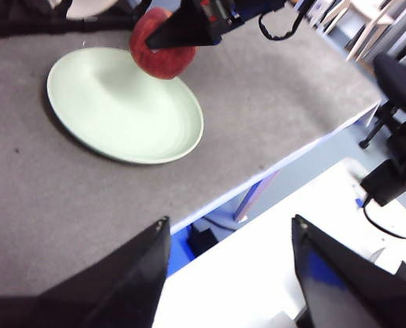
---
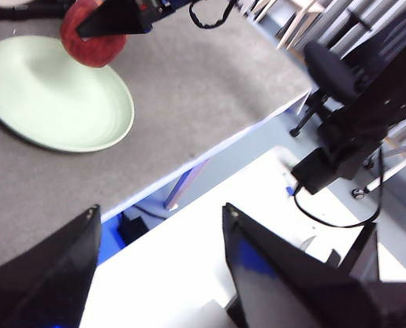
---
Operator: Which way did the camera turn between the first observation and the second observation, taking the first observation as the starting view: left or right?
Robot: right
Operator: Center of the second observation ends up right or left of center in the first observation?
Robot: right
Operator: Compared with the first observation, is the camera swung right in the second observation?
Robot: yes
